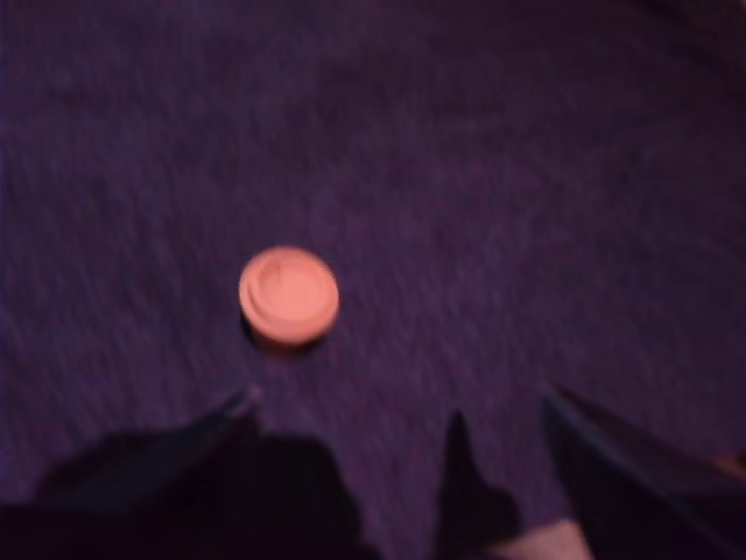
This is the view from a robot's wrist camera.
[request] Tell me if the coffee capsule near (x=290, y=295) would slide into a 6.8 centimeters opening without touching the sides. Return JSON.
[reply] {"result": true}
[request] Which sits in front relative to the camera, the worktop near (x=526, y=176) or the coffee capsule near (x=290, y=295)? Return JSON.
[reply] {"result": "coffee capsule"}
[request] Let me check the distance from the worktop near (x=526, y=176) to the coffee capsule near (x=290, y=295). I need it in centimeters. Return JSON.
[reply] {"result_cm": 15.7}
